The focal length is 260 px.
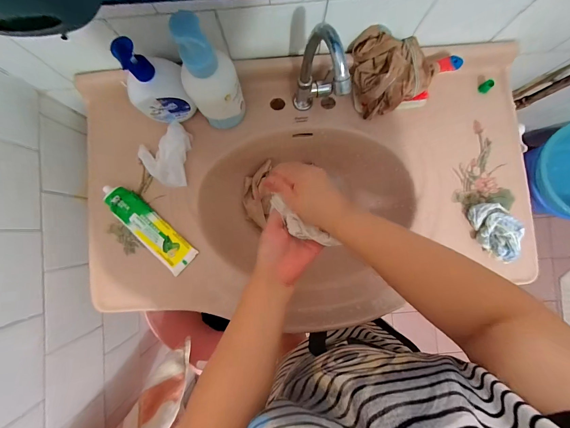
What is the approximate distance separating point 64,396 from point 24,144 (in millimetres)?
480

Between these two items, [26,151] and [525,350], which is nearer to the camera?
[525,350]

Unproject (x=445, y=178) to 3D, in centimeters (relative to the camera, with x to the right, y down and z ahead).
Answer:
(28.9, -6.5, 46.6)

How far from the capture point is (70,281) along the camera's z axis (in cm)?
53.2

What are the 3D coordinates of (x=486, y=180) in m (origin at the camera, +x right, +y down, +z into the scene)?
(0.367, -0.060, 0.470)

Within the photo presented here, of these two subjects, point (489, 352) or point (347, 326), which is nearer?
point (489, 352)

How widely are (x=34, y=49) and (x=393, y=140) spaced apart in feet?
2.019

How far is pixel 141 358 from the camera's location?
0.739 meters

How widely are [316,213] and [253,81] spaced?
28.5 cm

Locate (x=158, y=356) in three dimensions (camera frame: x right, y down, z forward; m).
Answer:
(-0.398, 0.449, 0.815)

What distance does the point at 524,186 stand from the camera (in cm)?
45.9

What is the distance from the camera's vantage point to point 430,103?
0.478 metres

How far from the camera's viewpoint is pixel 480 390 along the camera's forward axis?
22.7cm

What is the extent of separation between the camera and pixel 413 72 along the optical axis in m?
0.418

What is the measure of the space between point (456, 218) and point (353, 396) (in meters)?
0.364

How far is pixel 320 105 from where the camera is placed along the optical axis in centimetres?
49.5

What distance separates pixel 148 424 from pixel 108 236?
0.448m

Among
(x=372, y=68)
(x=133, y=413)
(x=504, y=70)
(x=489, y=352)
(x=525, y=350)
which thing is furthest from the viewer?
(x=133, y=413)

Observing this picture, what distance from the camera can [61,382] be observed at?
0.496 meters

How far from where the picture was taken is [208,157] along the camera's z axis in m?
0.493

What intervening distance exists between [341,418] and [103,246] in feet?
1.514

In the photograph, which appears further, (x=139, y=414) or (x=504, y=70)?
(x=139, y=414)

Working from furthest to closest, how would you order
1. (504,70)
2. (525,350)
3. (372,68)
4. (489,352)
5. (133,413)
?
(133,413) → (504,70) → (372,68) → (489,352) → (525,350)
